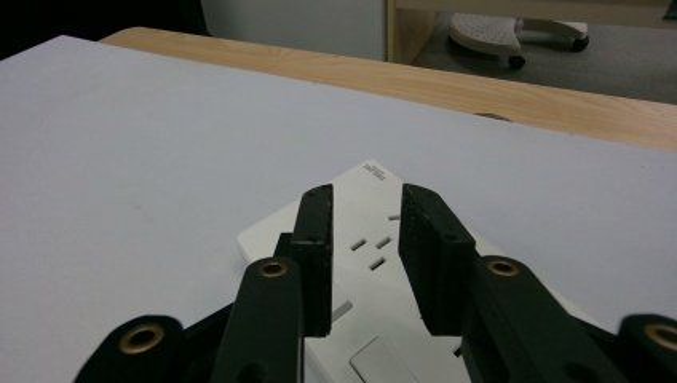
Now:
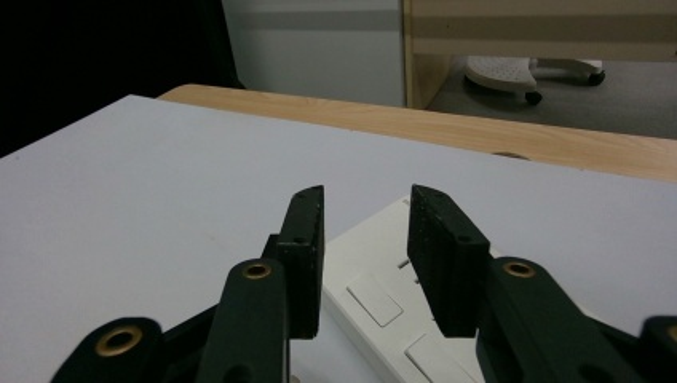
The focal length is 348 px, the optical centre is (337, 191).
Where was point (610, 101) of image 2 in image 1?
[592, 68]
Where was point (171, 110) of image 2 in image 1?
[109, 55]
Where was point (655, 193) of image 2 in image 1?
[652, 164]
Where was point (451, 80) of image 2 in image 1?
[434, 40]
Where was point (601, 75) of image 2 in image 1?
[585, 41]
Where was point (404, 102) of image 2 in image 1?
[384, 59]
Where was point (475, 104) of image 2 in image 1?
[457, 66]
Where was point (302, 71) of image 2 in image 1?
[277, 22]
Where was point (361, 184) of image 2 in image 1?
[320, 145]
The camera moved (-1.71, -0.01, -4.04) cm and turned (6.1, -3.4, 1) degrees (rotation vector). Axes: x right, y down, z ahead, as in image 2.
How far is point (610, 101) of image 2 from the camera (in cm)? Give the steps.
Match in image 1: (592, 68)
Lens distortion: small
Corrected for the turn = (592, 68) rotated by (-6.1, 3.4, -1) degrees = (614, 99)
Parallax in x = 614 - 610 = 4 px, too small to triangulate
Depth ≈ 151.2 cm
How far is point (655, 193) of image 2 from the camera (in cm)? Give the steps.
Match in image 1: (652, 164)
Lens distortion: small
Corrected for the turn = (652, 164) rotated by (-6.1, 3.4, -1) degrees = (690, 195)
Parallax in x = 690 - 655 = 35 px
Pixels from centre = 690 - 337 = 353 px
Depth = (focal length × move right - pixels from centre × move ahead) / parallax = (348 × (-1.71) - 353 × (-4.04)) / 35 = (-595.08 - (-1426.12)) / 35 = 831.04 / 35 = 23.7 cm
